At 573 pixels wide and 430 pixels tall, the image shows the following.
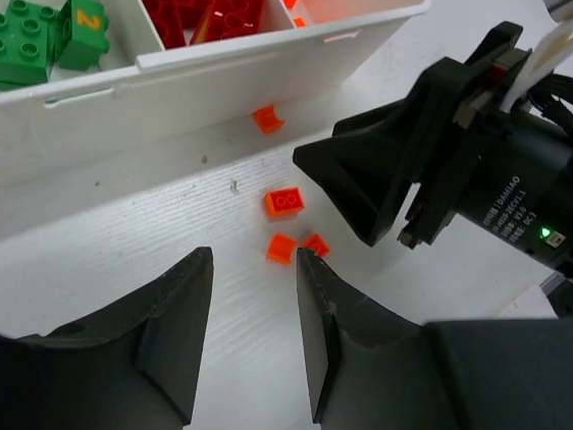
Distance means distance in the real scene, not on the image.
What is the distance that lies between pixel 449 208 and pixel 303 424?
6.16 inches

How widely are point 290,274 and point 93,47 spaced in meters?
0.186

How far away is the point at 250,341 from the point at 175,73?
0.524ft

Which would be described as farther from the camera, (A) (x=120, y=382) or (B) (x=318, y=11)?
(B) (x=318, y=11)

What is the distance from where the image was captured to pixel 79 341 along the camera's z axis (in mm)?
61

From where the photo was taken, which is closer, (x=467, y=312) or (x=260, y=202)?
(x=260, y=202)

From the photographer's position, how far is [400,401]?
0.048 meters

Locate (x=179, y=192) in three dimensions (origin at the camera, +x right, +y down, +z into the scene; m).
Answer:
(-0.069, -0.015, 0.258)

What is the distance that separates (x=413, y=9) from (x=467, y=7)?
0.243 meters

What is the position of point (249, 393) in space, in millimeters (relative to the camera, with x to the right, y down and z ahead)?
(-22, 106, 236)

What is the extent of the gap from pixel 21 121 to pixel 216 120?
12.8 centimetres

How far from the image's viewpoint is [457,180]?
6.89 inches

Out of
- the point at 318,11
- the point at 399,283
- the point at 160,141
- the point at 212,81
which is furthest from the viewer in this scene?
the point at 318,11

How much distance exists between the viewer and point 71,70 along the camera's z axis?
253mm

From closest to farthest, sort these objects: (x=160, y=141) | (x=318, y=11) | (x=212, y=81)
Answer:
(x=212, y=81)
(x=160, y=141)
(x=318, y=11)

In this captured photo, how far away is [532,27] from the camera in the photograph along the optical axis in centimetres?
47.4

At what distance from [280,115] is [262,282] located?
0.129 metres

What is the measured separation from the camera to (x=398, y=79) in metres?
0.363

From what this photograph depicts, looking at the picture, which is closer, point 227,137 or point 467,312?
point 227,137

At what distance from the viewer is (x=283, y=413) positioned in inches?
9.45

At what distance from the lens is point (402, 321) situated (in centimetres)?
8.1

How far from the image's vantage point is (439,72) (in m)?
0.154

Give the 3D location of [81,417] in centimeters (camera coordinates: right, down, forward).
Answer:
(-2.9, 2.8, 5.5)
